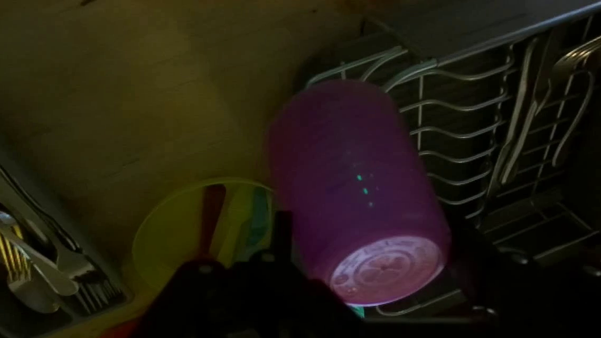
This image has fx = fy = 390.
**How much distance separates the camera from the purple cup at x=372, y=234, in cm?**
13.9

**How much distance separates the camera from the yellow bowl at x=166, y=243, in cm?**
43.4

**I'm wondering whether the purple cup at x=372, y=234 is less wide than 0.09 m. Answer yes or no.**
yes

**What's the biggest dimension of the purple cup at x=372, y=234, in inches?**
3.9

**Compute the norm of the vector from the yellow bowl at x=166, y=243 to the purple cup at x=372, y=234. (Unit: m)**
0.344

